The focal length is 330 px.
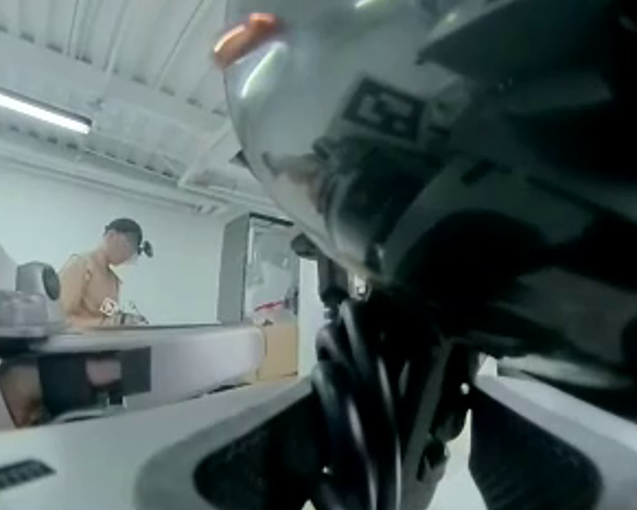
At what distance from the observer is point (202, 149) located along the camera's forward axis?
288.1 centimetres

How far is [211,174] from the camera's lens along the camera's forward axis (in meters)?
3.427

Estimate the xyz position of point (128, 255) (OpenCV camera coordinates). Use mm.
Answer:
(-980, 18, 1669)

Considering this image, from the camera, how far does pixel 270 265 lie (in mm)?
2553

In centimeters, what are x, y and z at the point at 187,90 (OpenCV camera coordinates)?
(-108.1, -124.7, 241.7)

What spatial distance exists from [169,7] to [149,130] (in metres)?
1.497

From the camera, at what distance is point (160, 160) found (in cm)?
353.1

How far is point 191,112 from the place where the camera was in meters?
2.577

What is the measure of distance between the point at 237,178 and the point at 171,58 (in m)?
1.506

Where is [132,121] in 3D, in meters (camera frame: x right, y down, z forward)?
(-1.747, -1.152, 2.803)

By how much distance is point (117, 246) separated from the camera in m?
1.645

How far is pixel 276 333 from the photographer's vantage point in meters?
1.790

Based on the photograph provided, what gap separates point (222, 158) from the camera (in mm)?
3010

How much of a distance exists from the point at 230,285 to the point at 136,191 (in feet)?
6.388

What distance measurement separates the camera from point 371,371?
9.4cm
